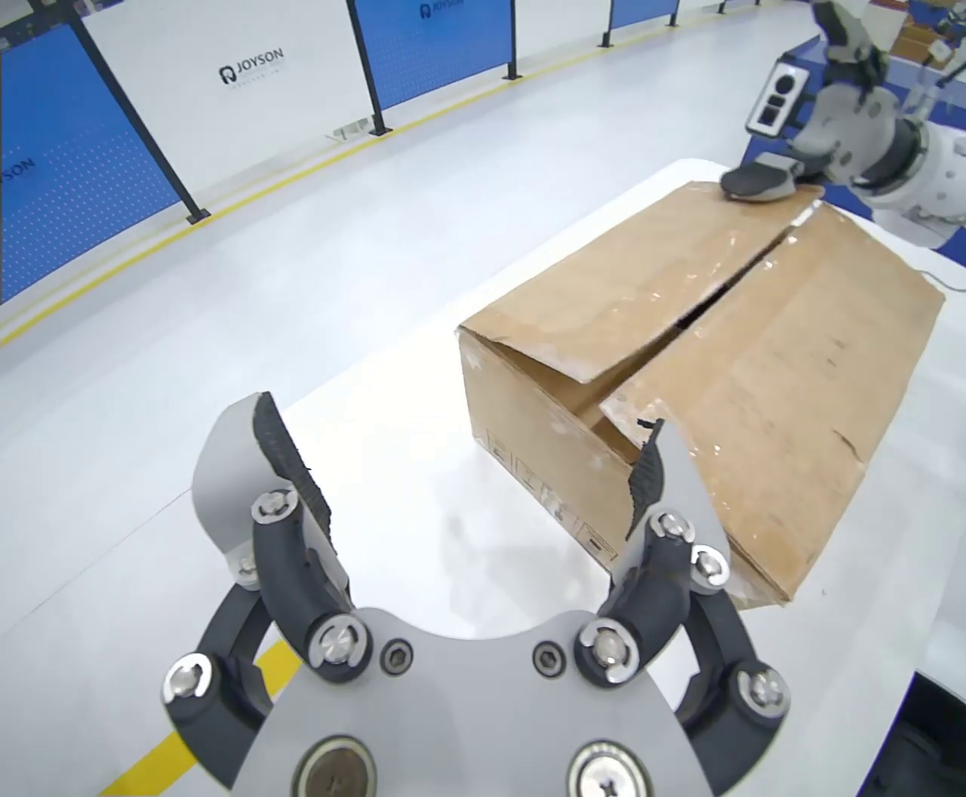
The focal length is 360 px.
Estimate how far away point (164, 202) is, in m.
1.960
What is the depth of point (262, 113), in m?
2.028
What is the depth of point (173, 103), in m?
1.731
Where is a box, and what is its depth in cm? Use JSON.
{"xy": [779, 344], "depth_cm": 22.2}
